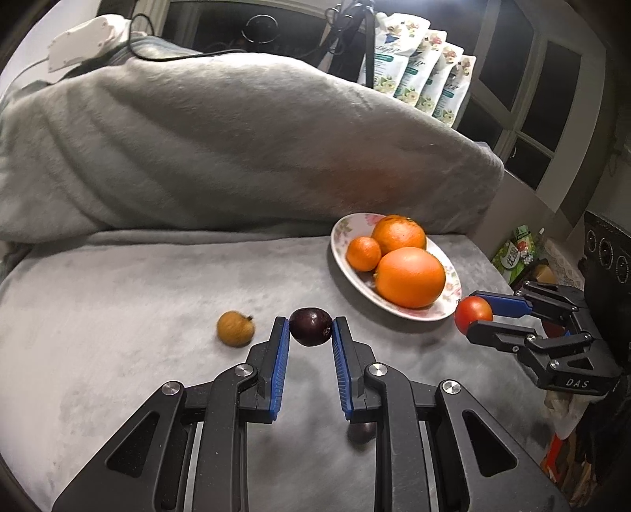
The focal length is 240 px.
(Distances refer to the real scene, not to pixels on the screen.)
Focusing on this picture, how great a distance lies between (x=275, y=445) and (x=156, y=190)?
23.8 cm

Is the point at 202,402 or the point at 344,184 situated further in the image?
the point at 344,184

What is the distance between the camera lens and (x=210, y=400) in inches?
2.41

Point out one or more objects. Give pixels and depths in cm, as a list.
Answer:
- brown round fruit (236, 328): 16.9 cm
- tomato (473, 314): 13.9 cm
- dark purple fruit (310, 326): 11.5 cm
- grey blanket-covered backrest (237, 150): 19.2 cm

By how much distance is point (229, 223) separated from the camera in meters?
0.261

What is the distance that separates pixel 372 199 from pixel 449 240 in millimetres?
216

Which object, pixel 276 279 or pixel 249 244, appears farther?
pixel 249 244

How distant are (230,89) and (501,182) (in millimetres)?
561

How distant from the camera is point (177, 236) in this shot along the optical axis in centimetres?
23.7

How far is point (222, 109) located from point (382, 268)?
0.208 m

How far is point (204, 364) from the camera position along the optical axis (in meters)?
0.158

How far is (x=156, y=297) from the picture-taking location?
0.184 m

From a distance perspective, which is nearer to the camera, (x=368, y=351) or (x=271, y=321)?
(x=368, y=351)

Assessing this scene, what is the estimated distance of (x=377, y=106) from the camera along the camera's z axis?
0.212 m

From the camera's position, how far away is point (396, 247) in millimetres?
264

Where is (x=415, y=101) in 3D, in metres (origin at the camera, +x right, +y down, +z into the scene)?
(0.214, -0.332, 0.386)

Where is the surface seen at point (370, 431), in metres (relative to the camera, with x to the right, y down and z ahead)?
(0.041, 0.118, 0.135)

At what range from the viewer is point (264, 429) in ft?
0.447
